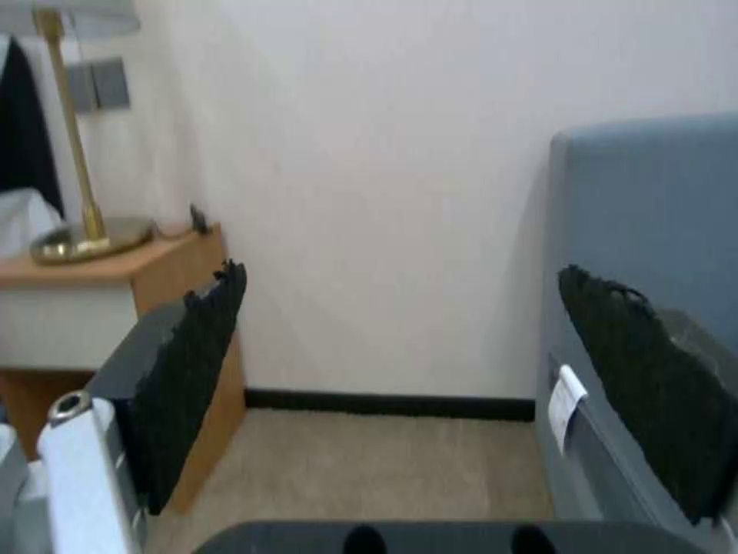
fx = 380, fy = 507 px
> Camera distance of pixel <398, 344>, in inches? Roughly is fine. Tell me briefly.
Maybe 40 inches.
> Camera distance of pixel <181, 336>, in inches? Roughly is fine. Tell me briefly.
Maybe 3 inches.
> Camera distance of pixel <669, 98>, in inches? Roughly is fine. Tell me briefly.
Maybe 31 inches.
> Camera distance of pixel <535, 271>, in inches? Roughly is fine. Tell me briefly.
Maybe 36 inches.
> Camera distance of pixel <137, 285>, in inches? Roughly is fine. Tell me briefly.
Maybe 29 inches.
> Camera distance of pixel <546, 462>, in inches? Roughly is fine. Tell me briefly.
Maybe 32 inches.
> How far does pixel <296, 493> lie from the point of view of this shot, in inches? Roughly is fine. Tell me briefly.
About 34 inches from the camera.
